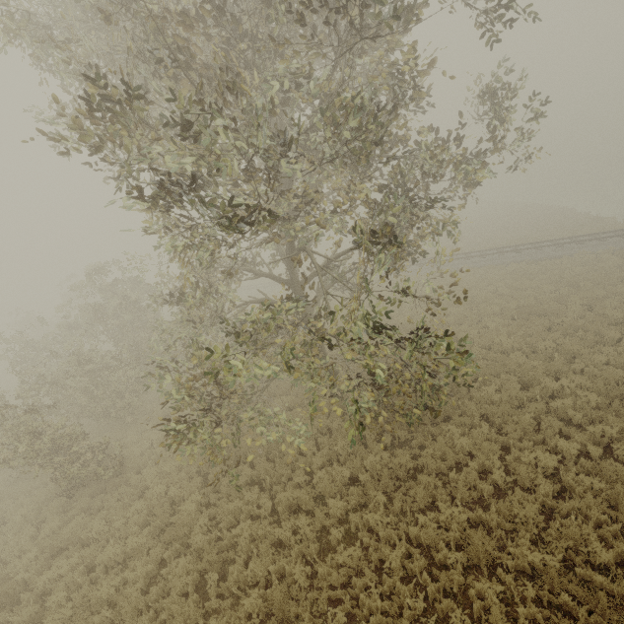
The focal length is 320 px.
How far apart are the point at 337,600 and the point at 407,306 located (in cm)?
1649

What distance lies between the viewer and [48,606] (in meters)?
7.69

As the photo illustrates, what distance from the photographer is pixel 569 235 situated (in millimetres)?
26176

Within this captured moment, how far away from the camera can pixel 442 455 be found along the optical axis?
932 cm

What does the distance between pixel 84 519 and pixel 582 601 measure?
44.3 ft

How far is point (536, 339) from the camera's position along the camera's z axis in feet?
43.1

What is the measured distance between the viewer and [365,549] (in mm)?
7553

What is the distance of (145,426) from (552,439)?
15.7 meters

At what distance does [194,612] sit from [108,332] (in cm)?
1551

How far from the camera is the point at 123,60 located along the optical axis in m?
8.07

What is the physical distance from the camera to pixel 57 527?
33.5 ft

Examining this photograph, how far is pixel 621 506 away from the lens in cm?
681

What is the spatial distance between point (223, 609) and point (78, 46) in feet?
41.9

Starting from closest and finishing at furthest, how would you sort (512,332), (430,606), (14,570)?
(430,606), (14,570), (512,332)

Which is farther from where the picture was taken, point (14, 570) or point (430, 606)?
point (14, 570)

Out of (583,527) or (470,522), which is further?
(470,522)

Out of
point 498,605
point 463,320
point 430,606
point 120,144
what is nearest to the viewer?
point 120,144

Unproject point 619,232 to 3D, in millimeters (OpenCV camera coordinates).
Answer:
(22140, -5729, 22865)

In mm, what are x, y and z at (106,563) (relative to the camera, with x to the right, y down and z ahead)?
(-5706, 6999, 8705)

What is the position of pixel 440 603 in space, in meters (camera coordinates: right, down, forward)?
(2.54, 5.81, 6.25)

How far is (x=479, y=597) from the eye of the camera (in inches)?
243

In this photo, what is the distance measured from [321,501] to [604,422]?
320 inches
